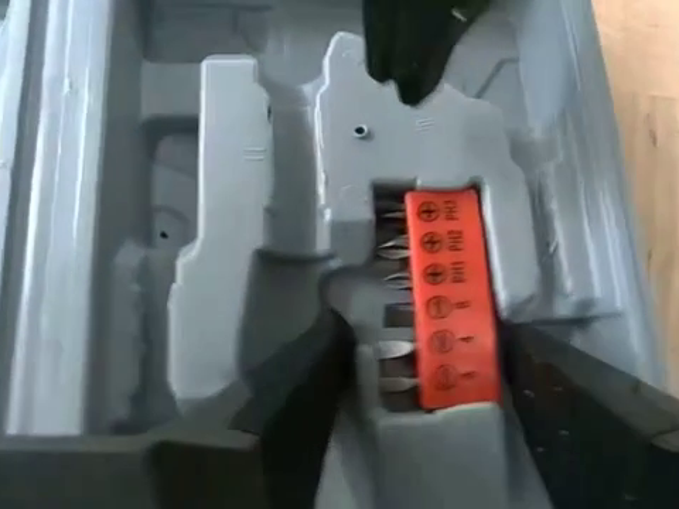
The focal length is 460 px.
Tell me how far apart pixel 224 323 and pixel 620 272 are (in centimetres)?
7.9

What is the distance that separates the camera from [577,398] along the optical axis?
69mm

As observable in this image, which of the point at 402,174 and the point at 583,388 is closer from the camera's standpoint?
the point at 583,388

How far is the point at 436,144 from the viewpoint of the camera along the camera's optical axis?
0.10 m

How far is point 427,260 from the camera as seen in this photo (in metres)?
0.09

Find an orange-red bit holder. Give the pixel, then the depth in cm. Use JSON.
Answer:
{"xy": [443, 306], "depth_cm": 9.1}

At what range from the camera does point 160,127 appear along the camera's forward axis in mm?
104

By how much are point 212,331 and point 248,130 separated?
41mm

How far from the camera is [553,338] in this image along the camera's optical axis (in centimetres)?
8.7

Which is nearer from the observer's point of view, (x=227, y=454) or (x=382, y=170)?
(x=227, y=454)

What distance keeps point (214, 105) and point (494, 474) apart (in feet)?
0.30

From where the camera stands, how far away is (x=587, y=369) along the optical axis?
0.07 metres

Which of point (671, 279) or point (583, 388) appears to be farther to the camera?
point (671, 279)

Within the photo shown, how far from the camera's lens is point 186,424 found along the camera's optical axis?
6.2 cm

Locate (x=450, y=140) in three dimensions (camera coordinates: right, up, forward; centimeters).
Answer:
(2.4, 2.5, 9.7)

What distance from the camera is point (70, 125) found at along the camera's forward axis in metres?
0.09

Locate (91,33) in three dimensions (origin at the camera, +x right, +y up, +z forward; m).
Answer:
(-0.050, 0.045, 0.097)
